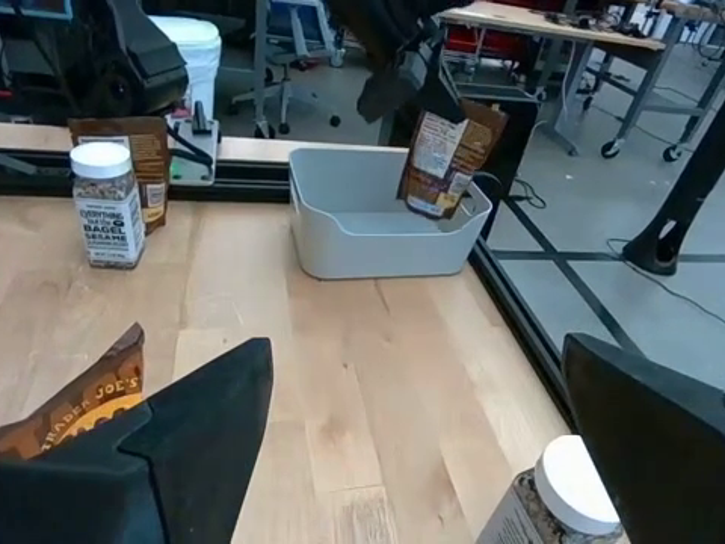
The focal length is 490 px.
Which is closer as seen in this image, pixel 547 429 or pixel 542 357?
pixel 547 429

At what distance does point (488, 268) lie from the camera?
0.51m

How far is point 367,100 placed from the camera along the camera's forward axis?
1.236 ft

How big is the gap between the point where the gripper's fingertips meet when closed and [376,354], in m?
0.31

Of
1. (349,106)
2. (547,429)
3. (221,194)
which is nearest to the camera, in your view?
(547,429)

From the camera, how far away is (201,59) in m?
1.96

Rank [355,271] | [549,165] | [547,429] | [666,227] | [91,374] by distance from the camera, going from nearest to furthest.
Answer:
[91,374]
[547,429]
[355,271]
[666,227]
[549,165]

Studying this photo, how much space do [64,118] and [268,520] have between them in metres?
2.66

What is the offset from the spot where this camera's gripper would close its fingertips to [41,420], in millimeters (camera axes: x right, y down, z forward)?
(-145, 43, 94)

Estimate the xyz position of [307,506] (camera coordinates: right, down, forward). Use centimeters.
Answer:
(-3.4, 14.7, 30.5)

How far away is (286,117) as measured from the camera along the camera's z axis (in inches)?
119.84

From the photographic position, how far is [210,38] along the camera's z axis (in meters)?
1.97

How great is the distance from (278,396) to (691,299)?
2.32m

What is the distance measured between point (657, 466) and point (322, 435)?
0.30 meters

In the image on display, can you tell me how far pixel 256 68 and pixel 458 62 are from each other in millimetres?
2189

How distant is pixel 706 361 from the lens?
5.894ft

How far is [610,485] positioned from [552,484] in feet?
0.51

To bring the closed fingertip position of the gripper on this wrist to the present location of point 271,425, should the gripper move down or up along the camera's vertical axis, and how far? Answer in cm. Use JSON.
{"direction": "down", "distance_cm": 9.0}

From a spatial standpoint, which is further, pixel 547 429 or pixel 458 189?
pixel 458 189

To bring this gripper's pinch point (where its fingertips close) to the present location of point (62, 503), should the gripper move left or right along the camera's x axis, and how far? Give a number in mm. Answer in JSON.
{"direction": "left", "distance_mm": 40}

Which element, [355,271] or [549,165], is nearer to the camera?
[355,271]

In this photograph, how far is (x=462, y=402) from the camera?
38.9cm

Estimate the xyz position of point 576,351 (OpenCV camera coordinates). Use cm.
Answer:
(4.4, 1.6, 9.9)

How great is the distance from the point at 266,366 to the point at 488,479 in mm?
289

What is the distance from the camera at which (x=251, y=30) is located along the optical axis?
9.071 feet

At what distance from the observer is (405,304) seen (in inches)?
18.77

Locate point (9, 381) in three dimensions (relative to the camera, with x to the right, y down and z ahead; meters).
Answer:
(-0.248, 0.077, 0.343)
